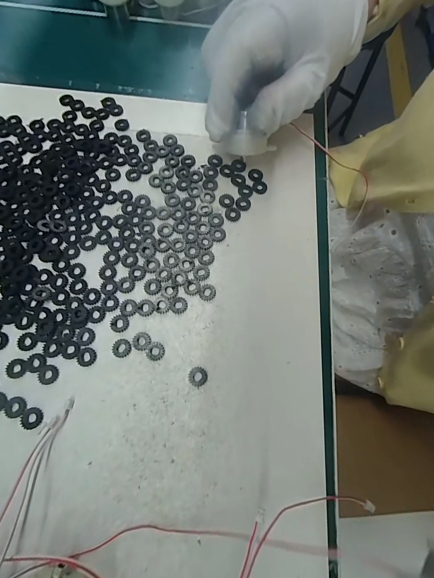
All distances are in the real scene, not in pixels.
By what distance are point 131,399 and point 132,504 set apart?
0.05 metres

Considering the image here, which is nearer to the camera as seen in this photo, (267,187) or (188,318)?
(188,318)

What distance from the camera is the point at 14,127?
0.653 feet

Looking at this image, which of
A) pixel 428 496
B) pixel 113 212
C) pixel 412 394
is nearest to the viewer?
pixel 113 212

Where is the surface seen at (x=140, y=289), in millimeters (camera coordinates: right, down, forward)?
(-48, 0, 167)

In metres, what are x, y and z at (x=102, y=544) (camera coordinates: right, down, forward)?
(-0.055, 0.122, 0.127)

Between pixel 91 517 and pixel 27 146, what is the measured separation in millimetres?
239

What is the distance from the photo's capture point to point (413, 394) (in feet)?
0.90

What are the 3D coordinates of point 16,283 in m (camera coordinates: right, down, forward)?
(-0.122, -0.004, 0.161)

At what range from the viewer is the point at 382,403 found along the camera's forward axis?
0.33 meters

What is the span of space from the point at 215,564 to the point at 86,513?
66 mm

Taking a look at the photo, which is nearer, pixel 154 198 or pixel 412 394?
pixel 154 198

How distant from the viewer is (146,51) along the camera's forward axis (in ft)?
0.78

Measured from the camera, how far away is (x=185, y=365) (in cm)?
15.4

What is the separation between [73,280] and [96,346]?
44 mm

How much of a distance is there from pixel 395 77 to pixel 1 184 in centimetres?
43.1

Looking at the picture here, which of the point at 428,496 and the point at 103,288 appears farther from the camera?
the point at 428,496

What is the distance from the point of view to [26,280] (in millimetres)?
164

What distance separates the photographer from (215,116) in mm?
167

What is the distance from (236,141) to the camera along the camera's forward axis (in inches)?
7.07

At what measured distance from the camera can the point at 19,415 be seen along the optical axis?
142 mm

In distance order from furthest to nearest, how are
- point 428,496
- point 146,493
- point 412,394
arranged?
point 412,394, point 428,496, point 146,493

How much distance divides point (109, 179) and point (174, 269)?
8.5 cm
